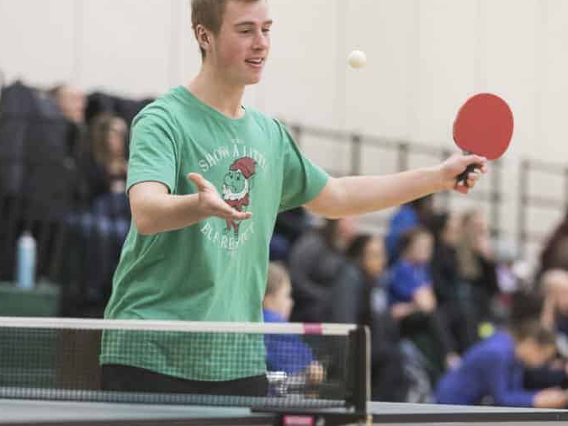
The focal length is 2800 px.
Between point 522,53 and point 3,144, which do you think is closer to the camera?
point 3,144

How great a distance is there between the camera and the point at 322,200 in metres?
7.83

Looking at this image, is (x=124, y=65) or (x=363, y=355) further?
(x=124, y=65)

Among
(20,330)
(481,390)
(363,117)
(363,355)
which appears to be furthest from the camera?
(363,117)

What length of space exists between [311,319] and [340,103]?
733cm

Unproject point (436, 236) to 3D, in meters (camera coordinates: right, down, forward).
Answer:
(1.25, 0.20, 22.91)

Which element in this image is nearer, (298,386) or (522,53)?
(298,386)

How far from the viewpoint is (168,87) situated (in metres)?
22.3

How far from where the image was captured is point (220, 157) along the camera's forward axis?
7014mm

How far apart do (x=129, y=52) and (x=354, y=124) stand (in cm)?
399

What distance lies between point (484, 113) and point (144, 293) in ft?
4.72

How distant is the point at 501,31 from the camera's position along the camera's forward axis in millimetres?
28218

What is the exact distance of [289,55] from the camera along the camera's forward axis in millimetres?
24531

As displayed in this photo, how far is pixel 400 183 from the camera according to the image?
25.6ft

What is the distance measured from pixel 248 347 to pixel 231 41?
0.78 metres

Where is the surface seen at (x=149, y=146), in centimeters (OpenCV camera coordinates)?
(-32, -16, 668)

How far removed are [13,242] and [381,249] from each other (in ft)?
9.77

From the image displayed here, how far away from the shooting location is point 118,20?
22.1 meters

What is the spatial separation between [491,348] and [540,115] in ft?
37.7

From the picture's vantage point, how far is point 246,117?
731cm

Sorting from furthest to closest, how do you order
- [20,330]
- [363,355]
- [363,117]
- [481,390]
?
[363,117]
[481,390]
[20,330]
[363,355]

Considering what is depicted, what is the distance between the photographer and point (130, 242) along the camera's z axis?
7.07m

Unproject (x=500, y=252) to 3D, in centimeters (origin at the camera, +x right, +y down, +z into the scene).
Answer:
(203, 38, 2632)
